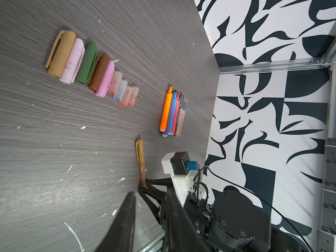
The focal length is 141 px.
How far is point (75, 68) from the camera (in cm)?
18.7
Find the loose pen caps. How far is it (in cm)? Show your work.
Position in the image: (92, 67)
Endpoints: (81, 83), (94, 42)
Size in the image = √((94 - 81)² + (83 - 42)²) = 43 px
Physical size ≈ 6.1 cm
Distance from the camera = focal length · physical size / size in the image = 141 · 6.1 / 43 = 20.0 cm
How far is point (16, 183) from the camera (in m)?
0.162
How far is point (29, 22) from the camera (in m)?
0.156
